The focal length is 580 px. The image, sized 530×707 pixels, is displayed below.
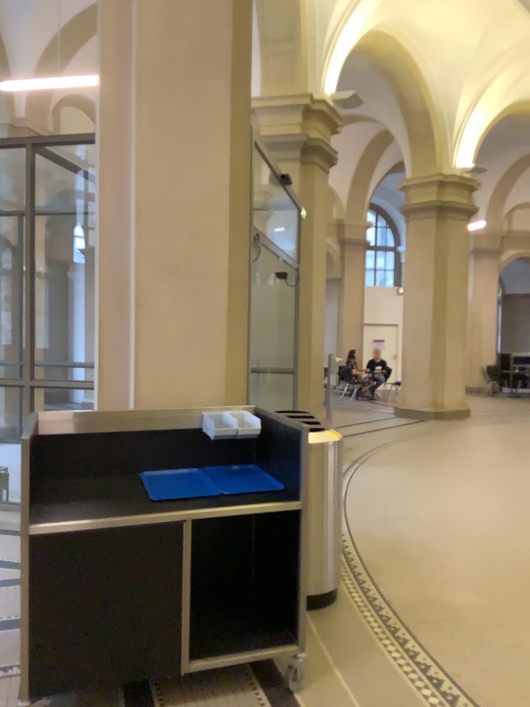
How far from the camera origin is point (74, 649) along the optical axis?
2.34m

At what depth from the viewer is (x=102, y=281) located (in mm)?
3381

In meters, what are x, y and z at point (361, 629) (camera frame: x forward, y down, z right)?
(3.15, 1.50, 0.52)

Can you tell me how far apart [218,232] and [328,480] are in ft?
5.18

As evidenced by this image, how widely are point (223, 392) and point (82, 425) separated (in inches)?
34.3

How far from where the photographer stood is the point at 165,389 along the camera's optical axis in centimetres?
325

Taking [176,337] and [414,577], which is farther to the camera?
[414,577]

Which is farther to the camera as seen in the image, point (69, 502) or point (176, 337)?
point (176, 337)

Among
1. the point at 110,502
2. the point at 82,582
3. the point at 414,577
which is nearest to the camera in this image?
the point at 82,582

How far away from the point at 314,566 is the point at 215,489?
0.99 metres

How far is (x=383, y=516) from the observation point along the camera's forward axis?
4.98 m

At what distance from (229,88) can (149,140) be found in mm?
684

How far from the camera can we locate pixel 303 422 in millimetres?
3615

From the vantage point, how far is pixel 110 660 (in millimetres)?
2395

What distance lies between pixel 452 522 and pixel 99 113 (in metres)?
4.03

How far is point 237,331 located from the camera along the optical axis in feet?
11.8

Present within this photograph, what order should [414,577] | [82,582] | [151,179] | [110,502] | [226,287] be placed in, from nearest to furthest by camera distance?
[82,582], [110,502], [151,179], [226,287], [414,577]

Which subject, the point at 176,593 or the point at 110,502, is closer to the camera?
the point at 176,593

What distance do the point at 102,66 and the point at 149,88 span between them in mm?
380

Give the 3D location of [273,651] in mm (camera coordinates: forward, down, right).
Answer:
(2662, 1370, 33)

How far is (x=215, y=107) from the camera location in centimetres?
341

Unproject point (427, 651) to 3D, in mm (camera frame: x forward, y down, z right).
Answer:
(2934, 1510, 814)

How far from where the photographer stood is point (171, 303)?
127 inches
